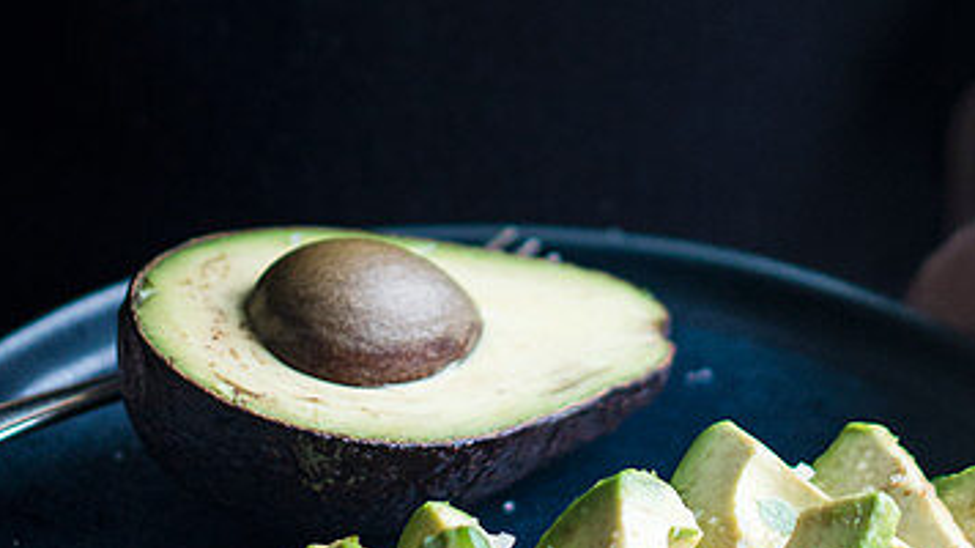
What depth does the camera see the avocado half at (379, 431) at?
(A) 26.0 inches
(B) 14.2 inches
A
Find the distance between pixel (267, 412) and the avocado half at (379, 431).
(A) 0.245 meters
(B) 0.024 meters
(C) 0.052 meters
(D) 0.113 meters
B
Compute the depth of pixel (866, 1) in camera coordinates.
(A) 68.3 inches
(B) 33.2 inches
B
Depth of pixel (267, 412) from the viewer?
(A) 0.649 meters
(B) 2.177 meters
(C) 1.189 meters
A
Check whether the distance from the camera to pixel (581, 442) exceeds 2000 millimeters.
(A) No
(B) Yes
A
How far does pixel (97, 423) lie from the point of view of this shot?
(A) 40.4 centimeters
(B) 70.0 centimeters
B
